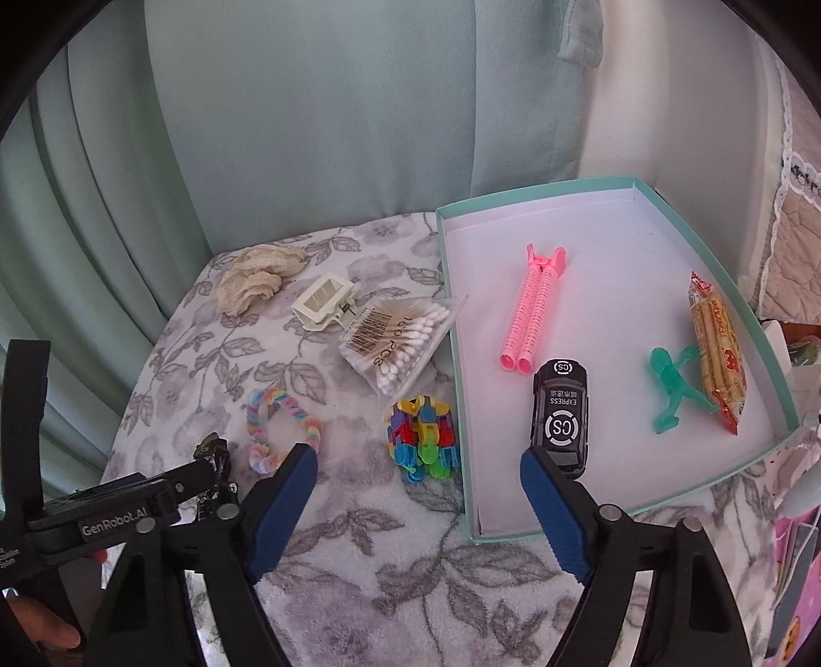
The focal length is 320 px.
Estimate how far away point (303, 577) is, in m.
0.149
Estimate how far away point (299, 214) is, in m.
0.363
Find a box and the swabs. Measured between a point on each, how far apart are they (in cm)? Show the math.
Box: at (589, 216), depth ≈ 25.9 cm
Swabs: at (403, 338), depth ≈ 20.0 cm
Offset in the image plane ≈ 22.5 cm
Depth offset = 25.9 - 20.0 = 5.9 cm
Total distance = sqrt(offset in the image plane^2 + depth offset^2) = sqrt(22.5^2 + 5.9^2) = 23.3 cm
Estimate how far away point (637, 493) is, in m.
0.135
